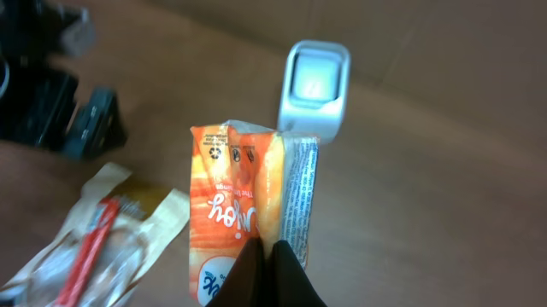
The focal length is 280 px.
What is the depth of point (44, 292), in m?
0.317
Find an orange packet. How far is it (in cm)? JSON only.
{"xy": [253, 161], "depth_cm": 9.5}
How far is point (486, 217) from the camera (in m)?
0.392
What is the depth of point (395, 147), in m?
0.437
